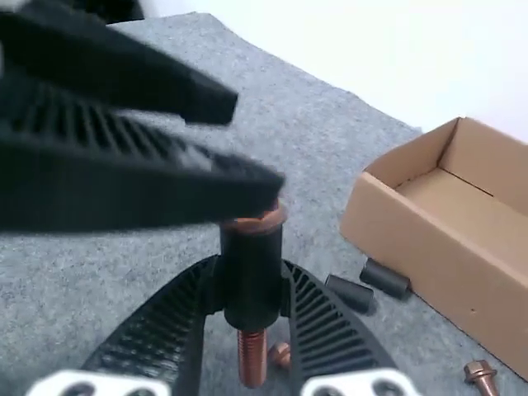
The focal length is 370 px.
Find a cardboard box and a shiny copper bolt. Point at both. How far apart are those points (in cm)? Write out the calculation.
Cardboard box: at (470, 276), depth ≈ 25.2 cm
Shiny copper bolt: at (479, 371), depth ≈ 23.8 cm
Difference in the image plane ≈ 5.8 cm
Depth difference = 25.2 - 23.8 = 1.4 cm
Total distance = sqrt(difference in the image plane^2 + depth difference^2) = sqrt(5.8^2 + 1.4^2) = 6.0 cm
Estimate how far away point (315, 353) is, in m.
0.086
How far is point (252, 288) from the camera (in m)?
0.118
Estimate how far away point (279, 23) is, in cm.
59.5
